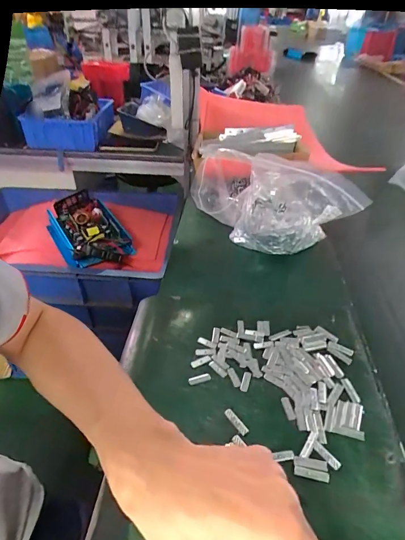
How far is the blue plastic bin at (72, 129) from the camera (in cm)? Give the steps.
Endpoints: (24, 138), (113, 120)
Real span ≈ 25.5 cm
Span in pixels = √((113 - 24)² + (138 - 120)²) = 91 px
Focal length ≈ 330 px
Depth = focal length × real span / span in pixels = 330 × 25.5 / 91 = 92.5 cm
